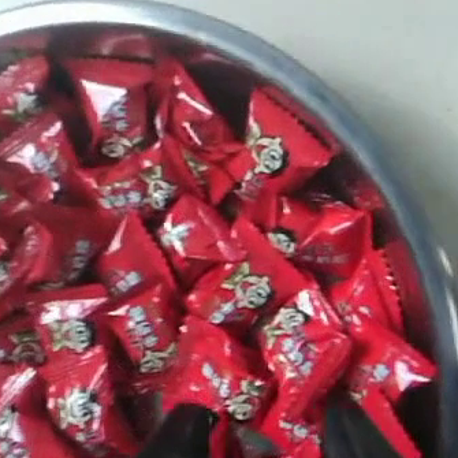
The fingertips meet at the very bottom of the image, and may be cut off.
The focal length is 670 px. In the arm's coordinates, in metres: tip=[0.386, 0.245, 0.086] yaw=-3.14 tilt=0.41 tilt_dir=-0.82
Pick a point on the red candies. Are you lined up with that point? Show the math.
Red candies: pixel (108, 313)
Going straight down, the gripper lands at: (335, 368)
Gap right in the image ≈ -0.074 m
Gap up in the image ≈ 0.011 m
Image right, in the arm's axes = (cos(yaw), sin(yaw)) = (cos(-3.14), sin(-3.14)) = (-1.000, -0.002)
Image up, in the arm's axes = (-sin(yaw), cos(yaw)) = (0.002, -1.000)
Move = gap right × image right + gap up × image up = -0.074 × (-1.000, -0.002) + 0.011 × (0.002, -1.000) = (0.074, -0.011) m
Target = tip + move = (0.386, 0.245) + (0.074, -0.011) = (0.460, 0.234) m
Length of the move = √(0.074² + (-0.011)²) = 0.075 m
Lined up (within 0.02 m)? 0.075 ≥ 0.02, so no
